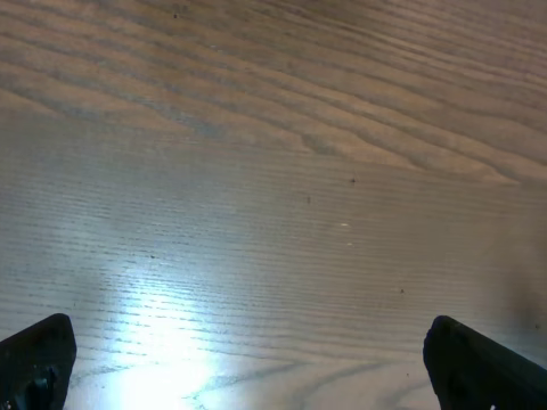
Q: how far away is the surface at 173,303 from the camera in this shot
A: 281 mm.
Q: Please tell me the depth of the surface at 283,153 as seen from the camera.
A: 274 mm.
Q: What's farther from the viewpoint: the surface at 0,91 or the surface at 523,21?
A: The surface at 523,21.
Q: Based on this photo, what's the distance between the surface at 173,303 and the surface at 0,91?
A: 185 mm.
Q: Is the surface at 454,164 at less than 500 mm from the camera? Yes or no?
A: Yes.
Q: Between the surface at 523,21 and the surface at 283,153, what's the distance?
A: 216 mm.
Q: Estimate depth: the surface at 508,91.
A: 311 mm.
Q: Range to the surface at 269,175?
A: 276 mm.
